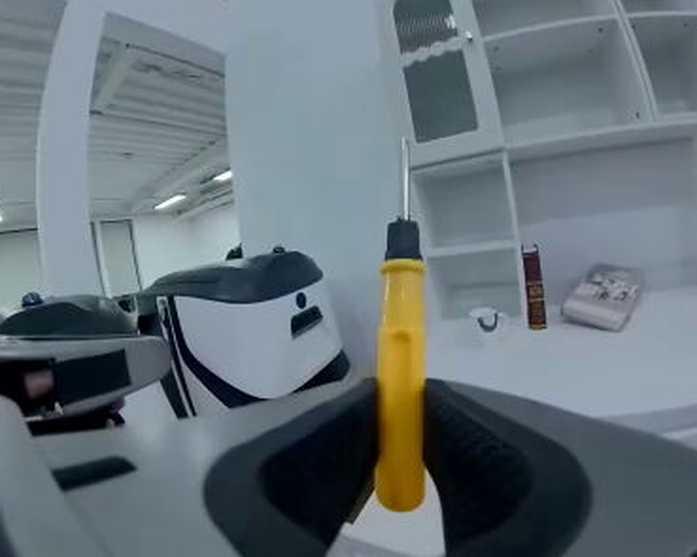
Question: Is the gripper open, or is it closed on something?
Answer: Closed on a tool

Question: How far is the point at <403, 250> from where the picture was taken in cm?
Answer: Somewhere near 11.8 centimetres.

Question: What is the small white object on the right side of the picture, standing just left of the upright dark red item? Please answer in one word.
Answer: Mug

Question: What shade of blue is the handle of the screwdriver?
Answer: It is yellow, not blue.

Question: is the point at <594, 12> further away than 20 centimetres from cam
(yes/no)
Answer: Yes

Question: I'd like the distance from the camera to the yellow-handled screwdriver at <397, 378>. Give it in cm.
Answer: I'd estimate 10.8 centimetres.

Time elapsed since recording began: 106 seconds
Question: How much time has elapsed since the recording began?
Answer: A total of 106 seconds has elapsed since the recording began.

Question: What distance is the point at <189, 240> from the camera at in cm?
Answer: About 645.7 centimetres from the camera.

